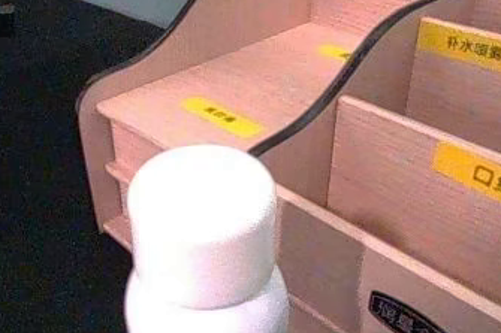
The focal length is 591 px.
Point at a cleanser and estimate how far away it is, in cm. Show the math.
Position in the image: (205, 306)
Edges: (124, 321), (287, 321)
Apparent size = 287 - 124 = 163 px
Real size ≈ 4.2 cm
Depth = focal length × real size / apparent size = 591 × 4.2 / 163 = 15.2 cm
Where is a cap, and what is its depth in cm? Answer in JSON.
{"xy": [202, 206], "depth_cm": 13.4}
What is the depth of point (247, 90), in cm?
31.8
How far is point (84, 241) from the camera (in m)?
0.350
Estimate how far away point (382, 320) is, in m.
0.206
